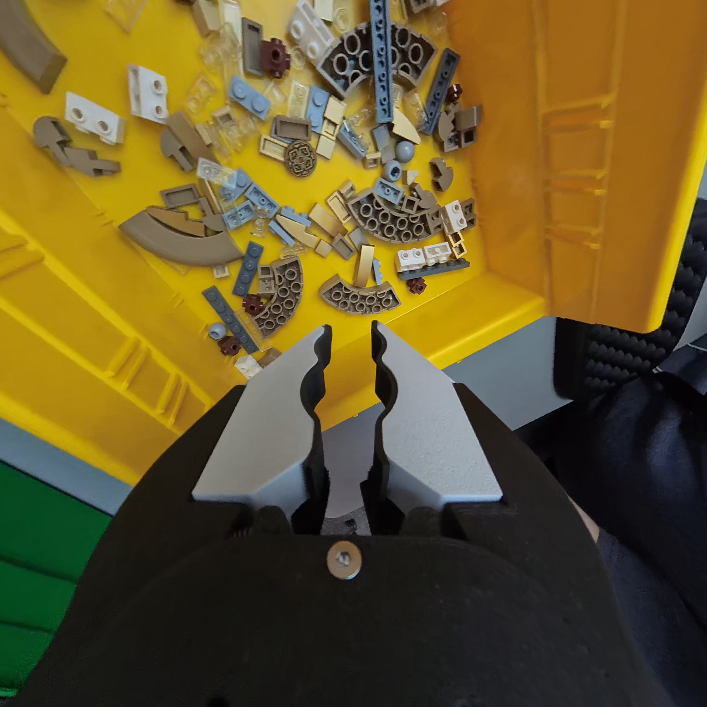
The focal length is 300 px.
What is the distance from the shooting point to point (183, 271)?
16.1 centimetres

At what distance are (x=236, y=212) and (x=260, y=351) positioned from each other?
0.086 meters

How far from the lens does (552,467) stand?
45.9cm

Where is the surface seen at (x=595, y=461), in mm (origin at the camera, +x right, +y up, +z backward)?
(268, -120, -329)

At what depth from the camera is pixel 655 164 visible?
0.099 metres

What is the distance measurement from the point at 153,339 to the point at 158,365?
1.2 centimetres

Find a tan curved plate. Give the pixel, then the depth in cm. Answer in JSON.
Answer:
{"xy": [359, 300], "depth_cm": 19.0}

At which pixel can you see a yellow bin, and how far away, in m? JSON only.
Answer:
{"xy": [497, 298], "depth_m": 0.189}

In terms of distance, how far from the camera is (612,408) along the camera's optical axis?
13.08 inches

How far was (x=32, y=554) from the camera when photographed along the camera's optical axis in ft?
0.575

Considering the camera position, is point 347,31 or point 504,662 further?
point 347,31

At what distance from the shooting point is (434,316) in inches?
7.85

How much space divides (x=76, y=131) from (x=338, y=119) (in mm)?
110

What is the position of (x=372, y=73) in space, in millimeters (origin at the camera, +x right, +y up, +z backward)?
(8, 124, -132)

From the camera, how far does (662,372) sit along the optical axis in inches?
12.68

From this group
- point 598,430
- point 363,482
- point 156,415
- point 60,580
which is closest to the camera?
point 156,415

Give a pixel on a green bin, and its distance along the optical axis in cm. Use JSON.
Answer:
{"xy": [34, 555], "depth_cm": 17.6}

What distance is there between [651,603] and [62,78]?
17.05 inches

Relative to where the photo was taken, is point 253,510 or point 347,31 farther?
point 347,31

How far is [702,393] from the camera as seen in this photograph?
29.3 cm
